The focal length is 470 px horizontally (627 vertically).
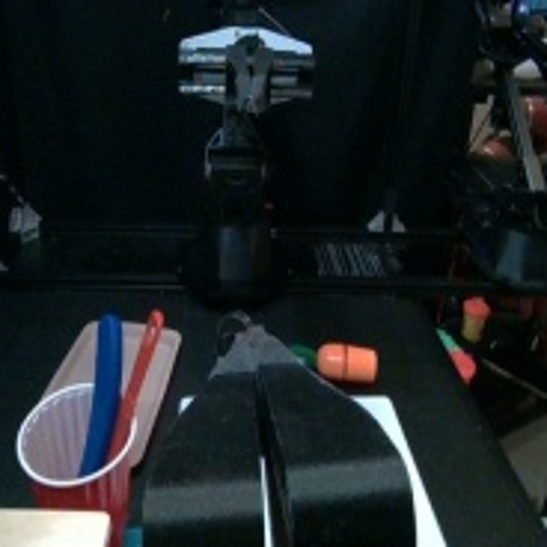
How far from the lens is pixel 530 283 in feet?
2.776

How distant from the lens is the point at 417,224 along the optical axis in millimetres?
1055

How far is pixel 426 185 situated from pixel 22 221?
33.81 inches

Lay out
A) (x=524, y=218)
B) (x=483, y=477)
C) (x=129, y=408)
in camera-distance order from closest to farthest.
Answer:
(x=129, y=408) < (x=483, y=477) < (x=524, y=218)

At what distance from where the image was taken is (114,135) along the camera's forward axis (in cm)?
94.8

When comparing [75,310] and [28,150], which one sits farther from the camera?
[28,150]

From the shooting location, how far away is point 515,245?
846mm

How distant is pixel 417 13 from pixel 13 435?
0.851 m

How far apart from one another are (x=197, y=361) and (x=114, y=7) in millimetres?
549

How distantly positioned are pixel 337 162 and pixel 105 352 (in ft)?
2.210

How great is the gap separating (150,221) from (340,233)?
41.3 cm

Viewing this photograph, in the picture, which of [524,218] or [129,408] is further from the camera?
[524,218]

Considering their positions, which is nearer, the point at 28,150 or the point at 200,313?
the point at 200,313

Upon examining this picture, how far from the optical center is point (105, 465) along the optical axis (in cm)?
40.8

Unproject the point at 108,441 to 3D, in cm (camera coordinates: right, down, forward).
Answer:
(-15.0, 11.5, 41.2)

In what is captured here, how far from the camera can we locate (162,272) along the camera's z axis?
2.838 feet

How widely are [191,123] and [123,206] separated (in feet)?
0.677

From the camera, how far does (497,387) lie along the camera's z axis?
0.968m

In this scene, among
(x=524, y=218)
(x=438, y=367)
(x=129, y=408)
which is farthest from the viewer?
(x=524, y=218)

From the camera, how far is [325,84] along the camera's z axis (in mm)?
937

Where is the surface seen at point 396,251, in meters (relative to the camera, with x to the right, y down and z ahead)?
(0.256, -0.035, 0.993)

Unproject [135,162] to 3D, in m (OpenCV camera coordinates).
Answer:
(-0.292, -0.177, 0.969)

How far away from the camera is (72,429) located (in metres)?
0.443
